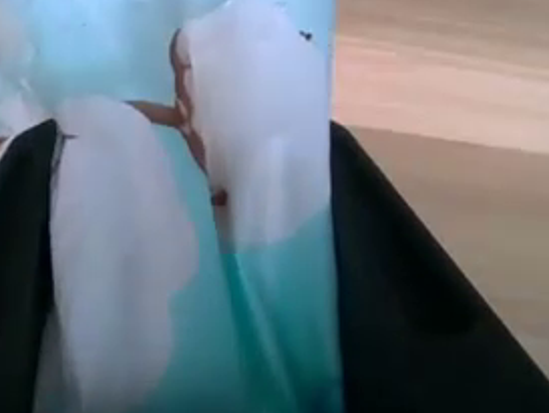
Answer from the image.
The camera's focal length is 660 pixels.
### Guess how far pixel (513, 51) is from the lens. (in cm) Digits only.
58.7

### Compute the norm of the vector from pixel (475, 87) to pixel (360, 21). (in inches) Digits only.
4.4

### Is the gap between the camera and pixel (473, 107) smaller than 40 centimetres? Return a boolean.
False

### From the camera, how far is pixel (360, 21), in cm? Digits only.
58.1

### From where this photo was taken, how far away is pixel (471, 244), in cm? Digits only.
48.8

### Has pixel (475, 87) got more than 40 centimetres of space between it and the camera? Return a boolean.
True

